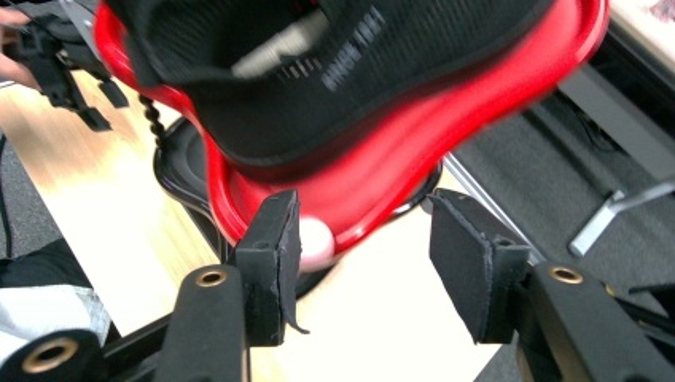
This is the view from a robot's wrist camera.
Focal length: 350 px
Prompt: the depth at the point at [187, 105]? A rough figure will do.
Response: About 25 cm

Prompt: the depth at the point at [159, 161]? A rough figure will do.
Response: About 44 cm

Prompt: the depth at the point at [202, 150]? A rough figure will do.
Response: About 46 cm

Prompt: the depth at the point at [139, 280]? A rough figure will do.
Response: About 47 cm

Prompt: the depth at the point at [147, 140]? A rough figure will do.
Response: About 56 cm

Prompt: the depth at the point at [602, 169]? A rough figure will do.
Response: About 183 cm

